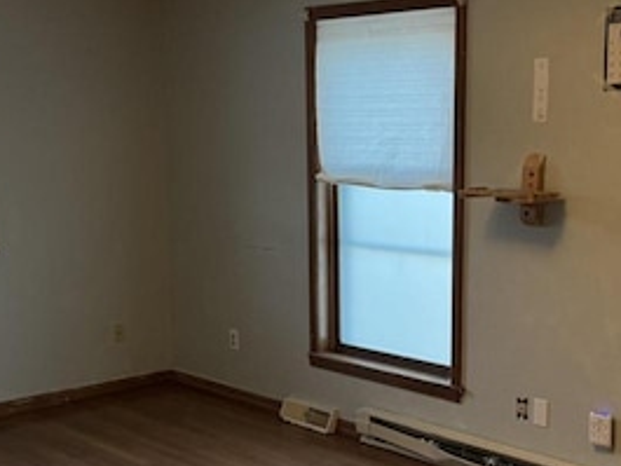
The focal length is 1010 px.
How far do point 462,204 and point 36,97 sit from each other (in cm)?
240

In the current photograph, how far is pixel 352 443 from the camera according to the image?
4.77 meters

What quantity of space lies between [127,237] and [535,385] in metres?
2.70

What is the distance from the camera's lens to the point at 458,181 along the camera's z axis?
14.1 ft

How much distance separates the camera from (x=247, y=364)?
18.1 ft

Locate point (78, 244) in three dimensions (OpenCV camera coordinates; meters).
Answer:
(-1.26, 0.07, 5.63)

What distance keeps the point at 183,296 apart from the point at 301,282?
105cm

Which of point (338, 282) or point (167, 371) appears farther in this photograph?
point (167, 371)

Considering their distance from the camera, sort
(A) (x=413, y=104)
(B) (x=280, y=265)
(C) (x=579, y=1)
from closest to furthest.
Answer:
(C) (x=579, y=1), (A) (x=413, y=104), (B) (x=280, y=265)

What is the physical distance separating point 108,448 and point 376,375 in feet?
4.29

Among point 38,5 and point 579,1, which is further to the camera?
point 38,5

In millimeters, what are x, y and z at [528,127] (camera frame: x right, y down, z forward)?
(870, -418, 3992)

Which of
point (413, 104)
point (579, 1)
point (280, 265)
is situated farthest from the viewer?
point (280, 265)

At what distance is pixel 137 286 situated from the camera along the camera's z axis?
5886mm

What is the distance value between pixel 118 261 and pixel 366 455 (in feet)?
6.54

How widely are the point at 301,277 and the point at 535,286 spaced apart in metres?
1.47

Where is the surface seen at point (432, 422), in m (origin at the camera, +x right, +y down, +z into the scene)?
(0.56, 0.87, 4.52)

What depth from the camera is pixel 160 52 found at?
586 centimetres

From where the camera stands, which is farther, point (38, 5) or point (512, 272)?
point (38, 5)

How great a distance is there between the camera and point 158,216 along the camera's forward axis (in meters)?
5.95

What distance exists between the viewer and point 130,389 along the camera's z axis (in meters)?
5.85

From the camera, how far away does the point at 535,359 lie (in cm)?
406

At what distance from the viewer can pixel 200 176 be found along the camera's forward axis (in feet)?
18.7
